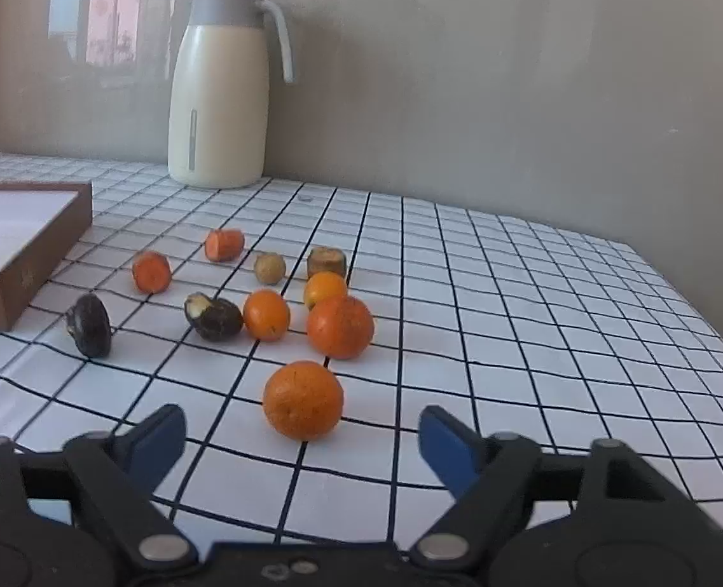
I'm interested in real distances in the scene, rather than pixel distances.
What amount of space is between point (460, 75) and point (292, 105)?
0.796ft

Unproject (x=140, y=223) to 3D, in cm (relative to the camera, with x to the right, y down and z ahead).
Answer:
(-22.8, -7.4, 45.3)

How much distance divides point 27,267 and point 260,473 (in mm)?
232

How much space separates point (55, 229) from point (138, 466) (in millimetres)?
326

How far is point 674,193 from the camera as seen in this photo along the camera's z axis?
25.01 inches

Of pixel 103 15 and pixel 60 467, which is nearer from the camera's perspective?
pixel 60 467

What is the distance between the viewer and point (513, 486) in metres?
0.07

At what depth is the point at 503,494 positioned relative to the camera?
7.3 cm

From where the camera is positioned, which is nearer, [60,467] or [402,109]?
[60,467]

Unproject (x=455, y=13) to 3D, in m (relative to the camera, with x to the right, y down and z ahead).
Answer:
(0.140, -0.383, 0.565)

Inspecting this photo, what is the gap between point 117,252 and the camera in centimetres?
38.6

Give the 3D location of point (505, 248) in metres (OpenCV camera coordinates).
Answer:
(0.173, -0.054, 0.549)

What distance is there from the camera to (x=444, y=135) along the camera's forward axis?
0.64 meters

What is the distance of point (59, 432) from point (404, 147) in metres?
0.57

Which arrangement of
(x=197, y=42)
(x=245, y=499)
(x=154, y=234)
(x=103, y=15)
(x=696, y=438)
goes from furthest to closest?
(x=103, y=15), (x=197, y=42), (x=154, y=234), (x=696, y=438), (x=245, y=499)

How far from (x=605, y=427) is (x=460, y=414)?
0.10 m

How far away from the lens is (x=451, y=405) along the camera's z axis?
275 mm

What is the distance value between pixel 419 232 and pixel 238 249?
0.23 meters

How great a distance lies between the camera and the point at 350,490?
0.21 metres

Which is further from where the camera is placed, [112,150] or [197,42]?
[112,150]

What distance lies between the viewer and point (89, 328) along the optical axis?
242mm

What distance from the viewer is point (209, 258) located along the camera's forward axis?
0.40 meters

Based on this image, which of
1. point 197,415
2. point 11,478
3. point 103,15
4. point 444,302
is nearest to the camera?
point 11,478
